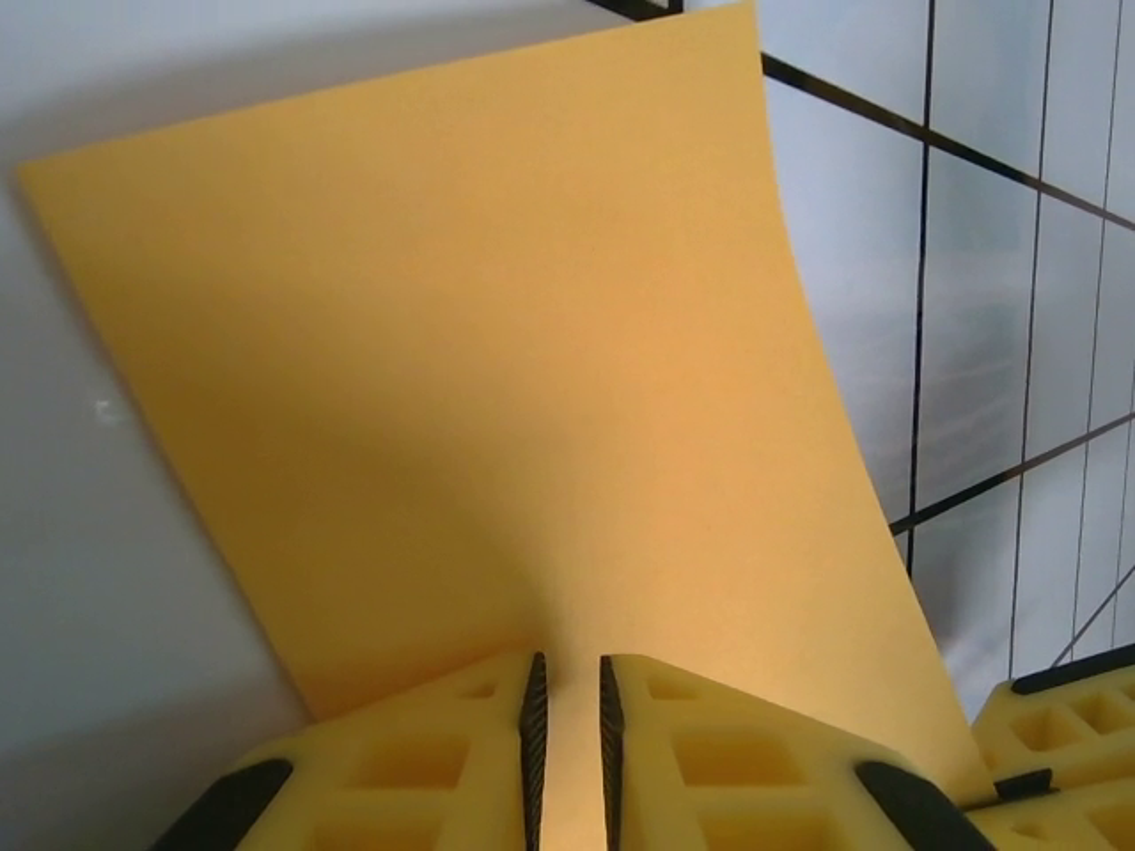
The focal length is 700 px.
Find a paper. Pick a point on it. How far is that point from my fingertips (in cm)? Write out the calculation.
Where the fingertips would meet: pixel (574, 685), depth: about 9.4 cm
Paper: pixel (458, 332), depth: about 8.7 cm
Forward = object depth - fingertip depth = 8.7 - 9.4 = -0.7 cm
Right of the fingertips: about -1.4 cm
Down from the fingertips: about -4.6 cm
Total distance = sqrt(forward^2 + right^2 + down^2) = sqrt((-0.7)^2 + (-1.4)^2 + (-4.6)^2) = 4.9 cm
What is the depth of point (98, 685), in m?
0.064
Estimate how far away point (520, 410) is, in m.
0.094
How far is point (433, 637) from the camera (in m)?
0.088
